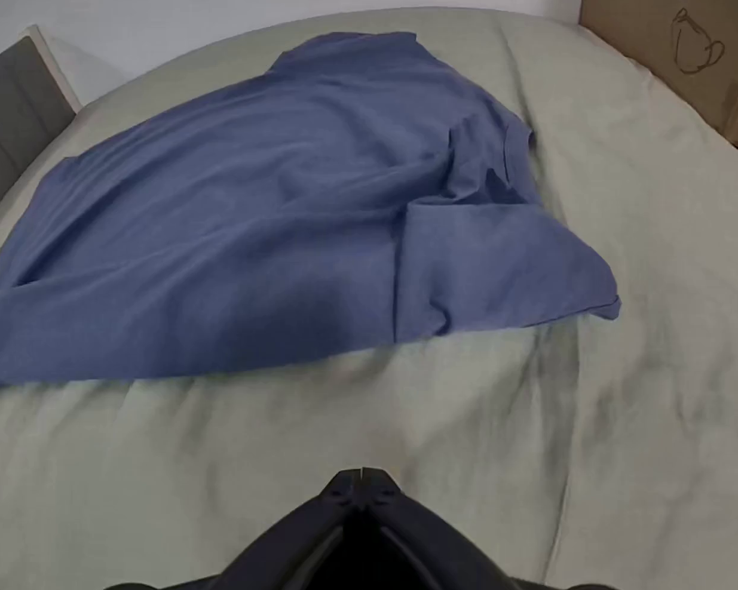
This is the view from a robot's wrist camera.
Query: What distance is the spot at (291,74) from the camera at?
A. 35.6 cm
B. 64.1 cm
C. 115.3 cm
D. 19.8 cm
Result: A. 35.6 cm
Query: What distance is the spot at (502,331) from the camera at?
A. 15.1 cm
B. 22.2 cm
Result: A. 15.1 cm
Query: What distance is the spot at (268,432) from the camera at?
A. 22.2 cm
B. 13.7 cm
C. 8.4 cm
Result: B. 13.7 cm
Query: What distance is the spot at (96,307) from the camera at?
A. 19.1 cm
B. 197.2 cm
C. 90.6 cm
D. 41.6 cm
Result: A. 19.1 cm
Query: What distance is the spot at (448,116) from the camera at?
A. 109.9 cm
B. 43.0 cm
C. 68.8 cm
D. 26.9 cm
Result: D. 26.9 cm
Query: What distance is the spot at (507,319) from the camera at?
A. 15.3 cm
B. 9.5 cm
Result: A. 15.3 cm
